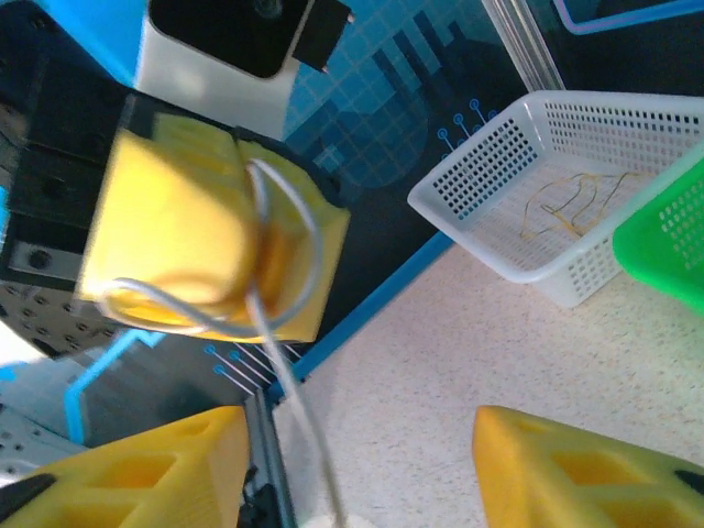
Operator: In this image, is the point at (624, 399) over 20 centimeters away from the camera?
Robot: yes
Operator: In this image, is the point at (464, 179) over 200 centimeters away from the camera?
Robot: no
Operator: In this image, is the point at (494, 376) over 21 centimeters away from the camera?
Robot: yes
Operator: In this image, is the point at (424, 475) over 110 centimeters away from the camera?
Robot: no
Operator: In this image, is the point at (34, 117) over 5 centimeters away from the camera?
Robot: yes
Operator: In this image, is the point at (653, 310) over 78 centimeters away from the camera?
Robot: no
